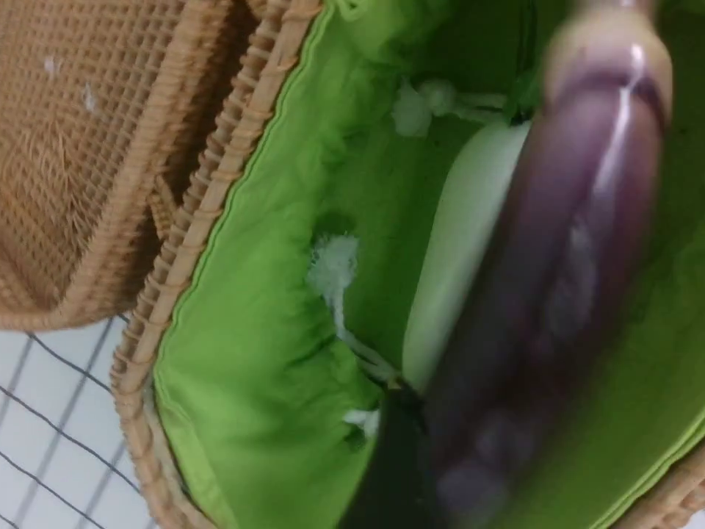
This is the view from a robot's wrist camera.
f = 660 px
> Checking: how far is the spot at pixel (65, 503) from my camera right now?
Close to 43.9 cm.
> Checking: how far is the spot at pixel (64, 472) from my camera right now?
Close to 43.0 cm.
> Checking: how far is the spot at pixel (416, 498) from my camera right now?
Close to 8.4 cm.
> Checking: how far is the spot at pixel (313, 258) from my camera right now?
Close to 28.6 cm.
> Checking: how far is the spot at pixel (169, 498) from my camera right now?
Close to 23.2 cm.
